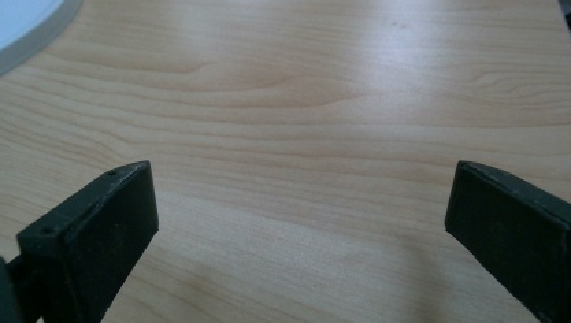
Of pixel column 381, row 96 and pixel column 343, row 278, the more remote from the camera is pixel column 381, row 96.
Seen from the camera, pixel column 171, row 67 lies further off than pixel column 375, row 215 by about 6 cm.
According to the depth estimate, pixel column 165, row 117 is 15 cm from the camera.
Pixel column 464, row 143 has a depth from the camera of 14 cm.
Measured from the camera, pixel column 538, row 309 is 7 cm away.
